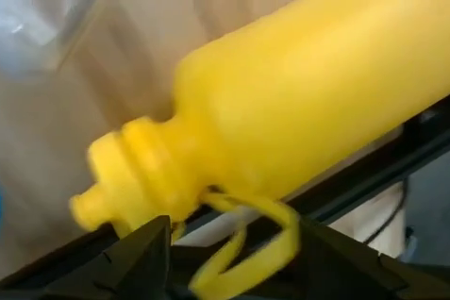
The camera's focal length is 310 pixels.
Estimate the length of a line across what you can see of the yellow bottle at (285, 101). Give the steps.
Physical span ≈ 6.8 cm
Edge pixels: (248, 26), (321, 172)
Apparent span = √((321 − 248)² + (172 − 26)²) = 163 px
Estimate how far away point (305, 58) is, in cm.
11.1
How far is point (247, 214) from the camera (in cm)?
20.5
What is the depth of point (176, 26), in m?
0.143
